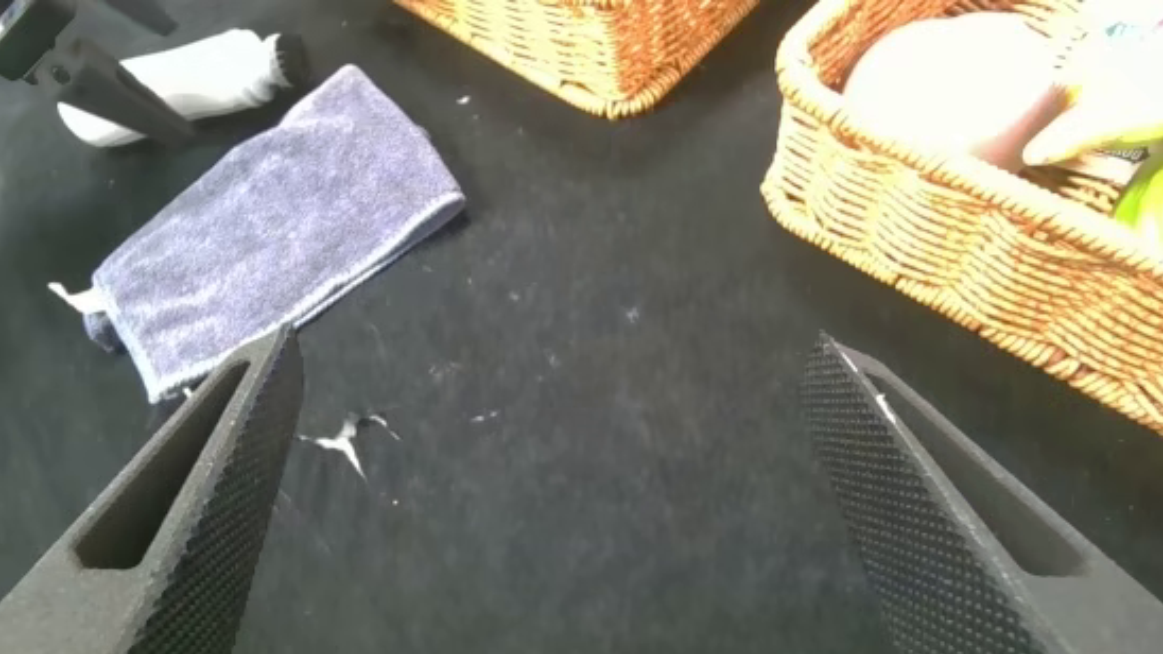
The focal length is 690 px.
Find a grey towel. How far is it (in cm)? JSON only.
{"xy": [323, 198], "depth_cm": 32.5}
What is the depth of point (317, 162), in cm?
32.7
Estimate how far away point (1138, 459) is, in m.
0.215
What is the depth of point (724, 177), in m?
0.298
